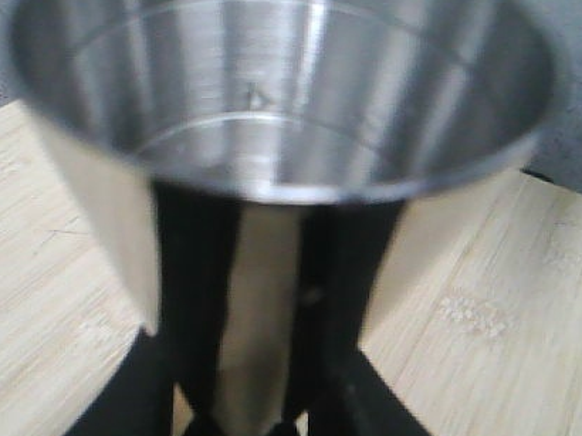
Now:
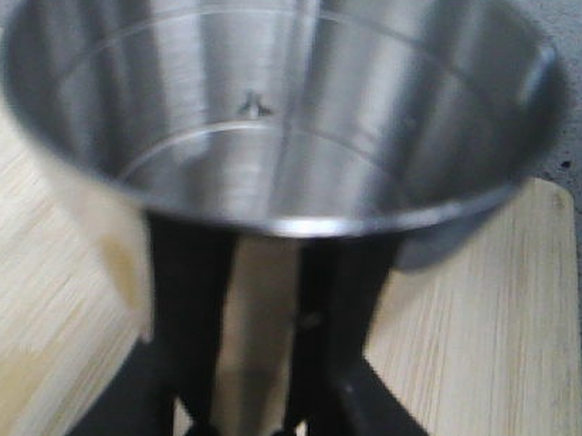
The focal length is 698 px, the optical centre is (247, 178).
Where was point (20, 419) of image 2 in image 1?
hidden
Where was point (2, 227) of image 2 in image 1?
hidden
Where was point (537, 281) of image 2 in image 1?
out of view
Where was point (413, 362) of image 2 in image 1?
out of view
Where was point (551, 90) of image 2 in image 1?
on the gripper
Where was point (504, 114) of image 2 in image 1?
on the gripper
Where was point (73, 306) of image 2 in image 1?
hidden
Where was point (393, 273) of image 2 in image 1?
on the gripper
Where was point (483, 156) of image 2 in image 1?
on the gripper
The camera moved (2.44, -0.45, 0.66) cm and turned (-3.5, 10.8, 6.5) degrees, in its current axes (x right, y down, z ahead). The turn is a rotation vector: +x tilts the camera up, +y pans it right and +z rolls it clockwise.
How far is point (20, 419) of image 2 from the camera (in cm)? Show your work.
Match in image 1: hidden, so can't triangulate
Depth ≈ 16.5 cm
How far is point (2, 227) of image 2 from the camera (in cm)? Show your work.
Match in image 1: hidden, so can't triangulate
Depth ≈ 21.2 cm
